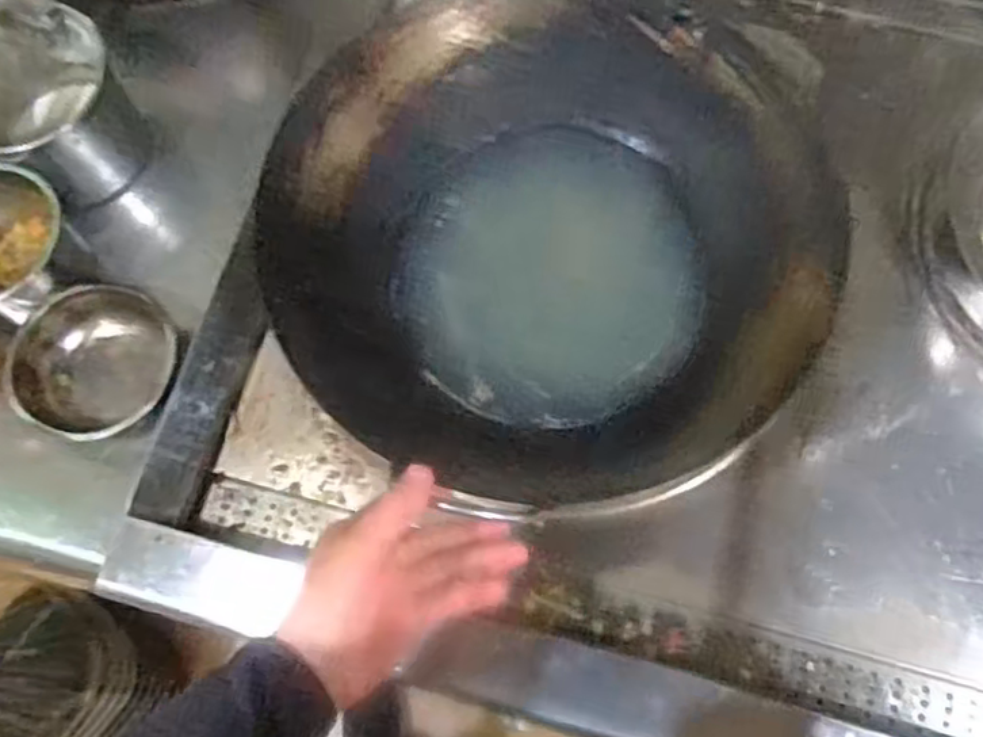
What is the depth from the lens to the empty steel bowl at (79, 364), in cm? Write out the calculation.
Edges: (3, 363), (178, 363)
True size across the line of sight ≈ 15.1 cm
Size in the image = 178 - 3 = 175 px
Focal length ≈ 860 px
Distance = focal length * true size / size in the image = 860 * 15.1 / 175 = 74.2 cm
